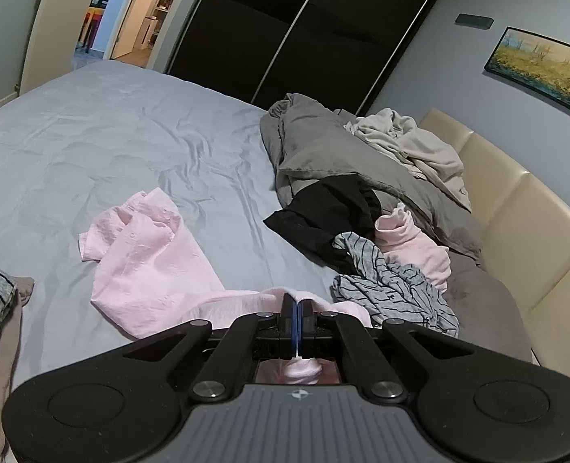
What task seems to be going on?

A gripper seems to be handling clothes, perhaps to sort or fold them.

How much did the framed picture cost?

Can't tell from the photo.

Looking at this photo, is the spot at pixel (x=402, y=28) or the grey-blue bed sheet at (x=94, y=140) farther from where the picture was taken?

the spot at pixel (x=402, y=28)

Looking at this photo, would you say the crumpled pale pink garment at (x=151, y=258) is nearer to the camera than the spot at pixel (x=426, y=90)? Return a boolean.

true

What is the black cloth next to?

It is next to a striped grey cloth.

